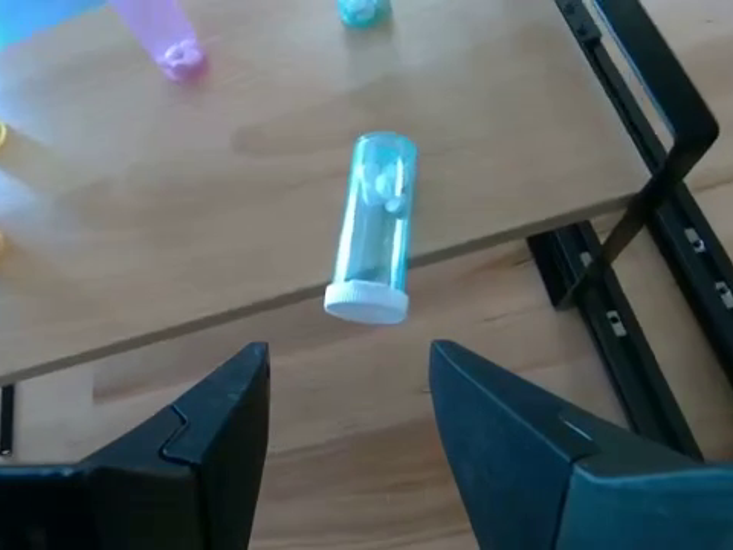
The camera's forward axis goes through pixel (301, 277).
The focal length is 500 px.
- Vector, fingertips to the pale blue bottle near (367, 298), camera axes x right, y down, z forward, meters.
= (0.007, -0.011, 0.046)
